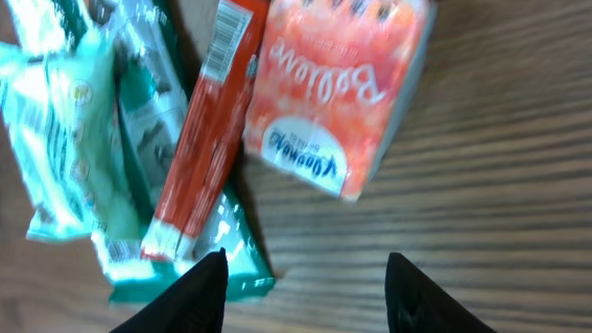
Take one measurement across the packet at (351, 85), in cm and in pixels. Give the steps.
True span ≈ 5.6 cm
Opposite edges: (259, 65), (411, 99)
Span in pixels = √((411 - 259)² + (99 - 65)²) = 156 px
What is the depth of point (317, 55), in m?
0.114
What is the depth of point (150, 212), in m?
0.206
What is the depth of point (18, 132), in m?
0.163
